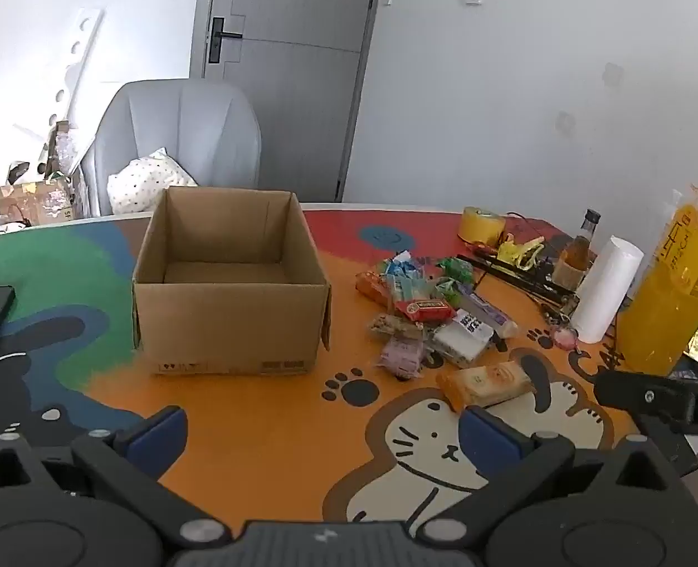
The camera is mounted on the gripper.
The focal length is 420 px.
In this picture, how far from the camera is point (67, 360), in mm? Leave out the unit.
323
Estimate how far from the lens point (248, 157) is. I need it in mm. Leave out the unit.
1083
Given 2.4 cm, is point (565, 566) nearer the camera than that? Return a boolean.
false
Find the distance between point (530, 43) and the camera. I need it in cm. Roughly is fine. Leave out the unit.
98
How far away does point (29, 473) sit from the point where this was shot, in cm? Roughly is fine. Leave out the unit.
6
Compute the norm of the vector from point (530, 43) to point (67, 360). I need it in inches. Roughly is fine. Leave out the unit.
51
